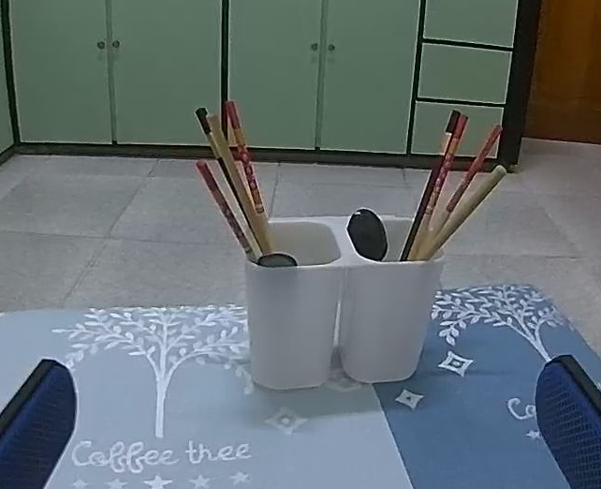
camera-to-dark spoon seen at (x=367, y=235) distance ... 18.3 in.
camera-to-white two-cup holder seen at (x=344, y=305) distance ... 17.2 in.
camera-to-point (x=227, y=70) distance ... 83.4 in.
